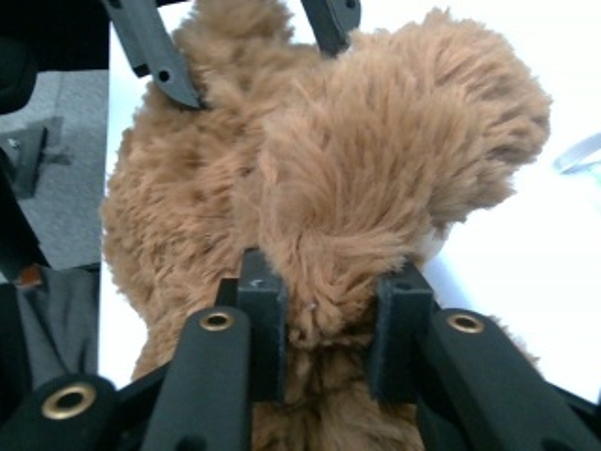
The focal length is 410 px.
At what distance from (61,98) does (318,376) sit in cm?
162.1

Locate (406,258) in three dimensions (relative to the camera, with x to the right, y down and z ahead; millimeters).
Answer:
(22, 7, 85)

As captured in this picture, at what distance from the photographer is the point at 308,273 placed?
0.267 feet

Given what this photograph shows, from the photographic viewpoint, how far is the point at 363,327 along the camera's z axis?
0.083 meters

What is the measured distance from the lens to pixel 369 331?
0.270 feet

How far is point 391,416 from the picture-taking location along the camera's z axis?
8.4cm

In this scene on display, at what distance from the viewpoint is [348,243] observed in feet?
0.269

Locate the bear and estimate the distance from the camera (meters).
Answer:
[404,160], 0.082 meters

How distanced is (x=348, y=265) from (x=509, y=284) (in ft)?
0.589

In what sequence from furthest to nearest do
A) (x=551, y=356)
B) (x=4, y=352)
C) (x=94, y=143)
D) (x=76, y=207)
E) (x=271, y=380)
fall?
(x=94, y=143) → (x=76, y=207) → (x=4, y=352) → (x=551, y=356) → (x=271, y=380)

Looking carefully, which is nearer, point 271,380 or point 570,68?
point 271,380

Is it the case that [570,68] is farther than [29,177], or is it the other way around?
[29,177]

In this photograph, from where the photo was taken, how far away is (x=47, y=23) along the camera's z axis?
102.2cm

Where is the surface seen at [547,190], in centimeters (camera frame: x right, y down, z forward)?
(15.2, -2.1, 26.0)

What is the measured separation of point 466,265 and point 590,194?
0.095 metres

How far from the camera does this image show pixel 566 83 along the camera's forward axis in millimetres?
314

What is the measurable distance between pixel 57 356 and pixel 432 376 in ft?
1.080

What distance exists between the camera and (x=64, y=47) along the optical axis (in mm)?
1087
